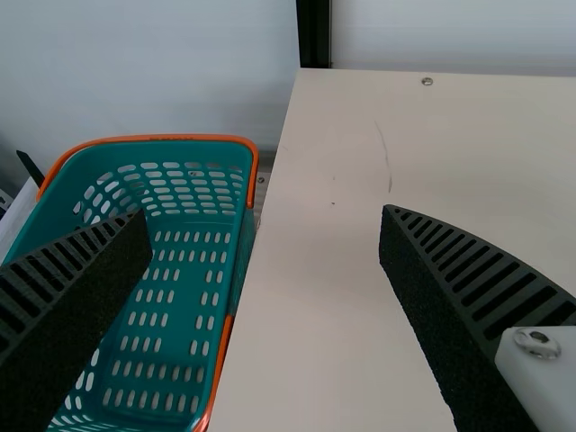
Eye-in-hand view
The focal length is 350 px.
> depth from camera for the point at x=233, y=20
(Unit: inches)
19.0 in
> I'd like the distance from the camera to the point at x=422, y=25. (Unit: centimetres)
46.8 cm
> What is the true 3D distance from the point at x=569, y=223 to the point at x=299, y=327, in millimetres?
291 mm
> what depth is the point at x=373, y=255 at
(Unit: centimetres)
35.3 cm
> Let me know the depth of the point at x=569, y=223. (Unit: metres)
0.351 m
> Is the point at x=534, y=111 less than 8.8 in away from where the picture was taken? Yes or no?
no
